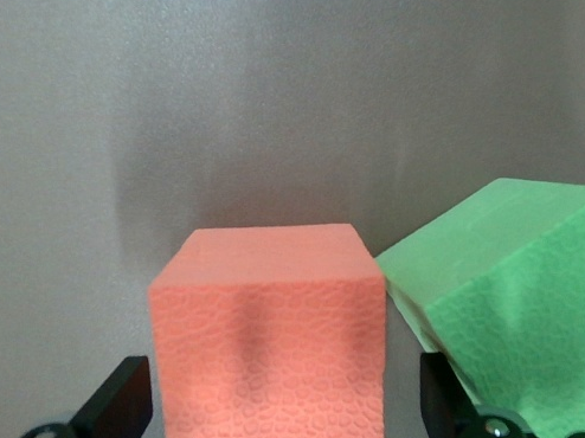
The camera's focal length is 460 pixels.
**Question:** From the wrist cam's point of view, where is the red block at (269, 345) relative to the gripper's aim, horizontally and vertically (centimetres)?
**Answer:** 0.1 cm left and 2.8 cm up

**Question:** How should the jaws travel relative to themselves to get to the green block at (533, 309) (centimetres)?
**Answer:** 6.8 cm right, 3.4 cm up and 4.0 cm back

